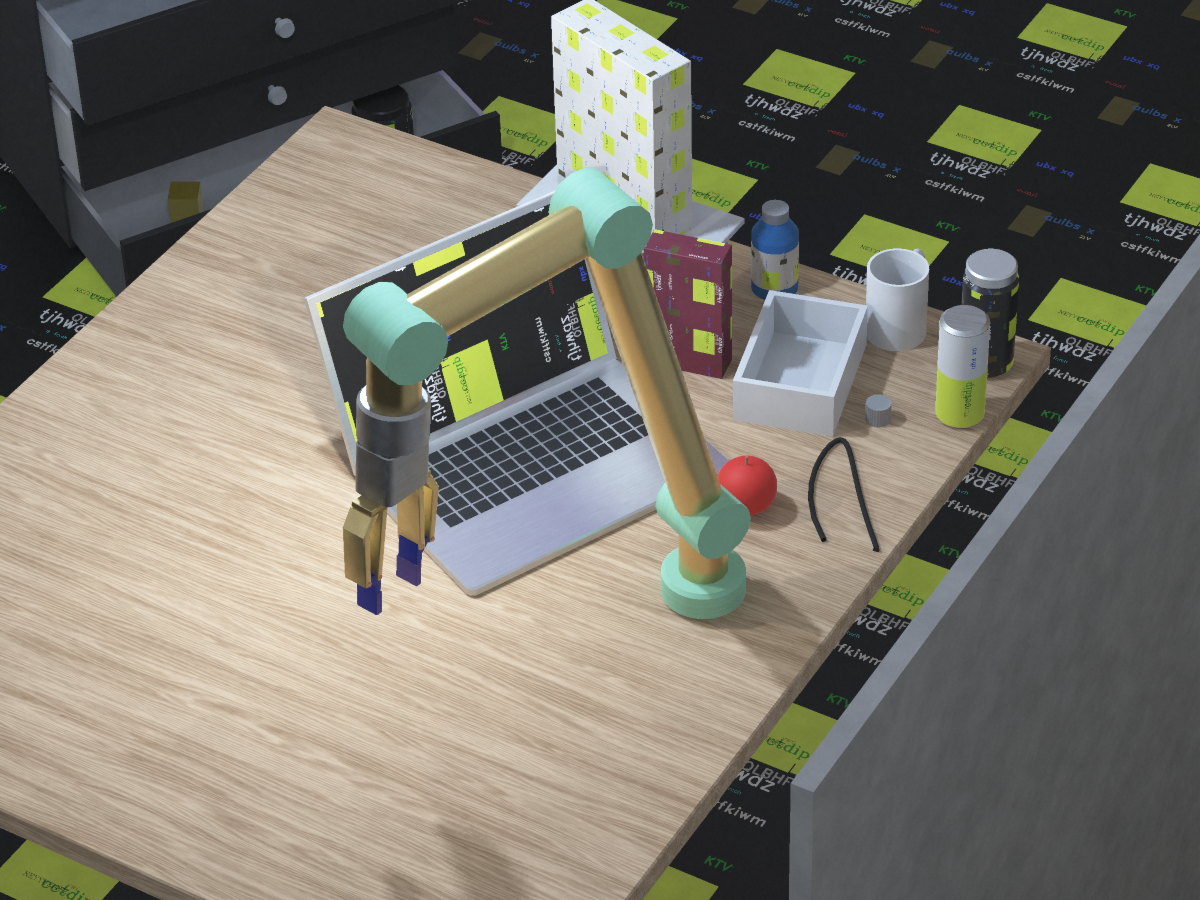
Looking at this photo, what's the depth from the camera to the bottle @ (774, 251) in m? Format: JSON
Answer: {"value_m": 3.96}
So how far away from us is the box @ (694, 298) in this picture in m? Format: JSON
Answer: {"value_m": 3.84}
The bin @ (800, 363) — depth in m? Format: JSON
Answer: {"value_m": 3.91}
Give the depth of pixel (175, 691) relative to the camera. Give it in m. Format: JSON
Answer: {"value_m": 3.55}
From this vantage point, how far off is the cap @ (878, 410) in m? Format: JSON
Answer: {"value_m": 3.82}
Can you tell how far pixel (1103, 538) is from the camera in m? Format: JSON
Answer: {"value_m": 3.26}
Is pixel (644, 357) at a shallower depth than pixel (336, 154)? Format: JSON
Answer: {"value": true}
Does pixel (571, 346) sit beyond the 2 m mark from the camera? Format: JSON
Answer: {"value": true}
